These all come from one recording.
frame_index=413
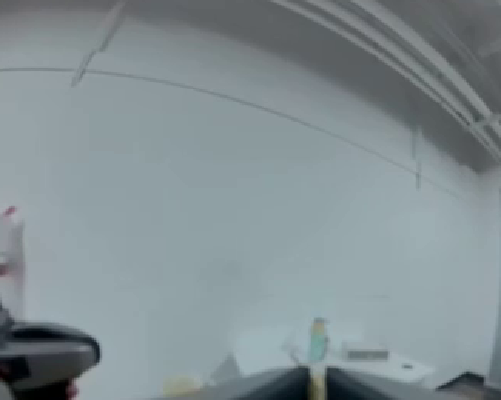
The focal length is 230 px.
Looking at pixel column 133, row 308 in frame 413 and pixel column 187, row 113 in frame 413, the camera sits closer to pixel column 133, row 308 in frame 413.
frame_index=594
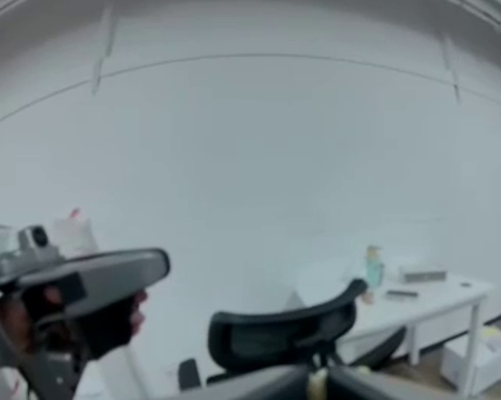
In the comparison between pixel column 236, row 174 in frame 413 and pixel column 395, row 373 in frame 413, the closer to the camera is pixel column 395, row 373 in frame 413.
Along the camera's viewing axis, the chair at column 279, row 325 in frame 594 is 0.33 m out.
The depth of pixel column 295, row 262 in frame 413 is 1.29 m.
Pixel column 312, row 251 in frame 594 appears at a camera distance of 1.27 m.
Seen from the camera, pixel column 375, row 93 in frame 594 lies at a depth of 1.36 m.
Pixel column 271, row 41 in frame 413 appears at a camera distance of 1.63 m.
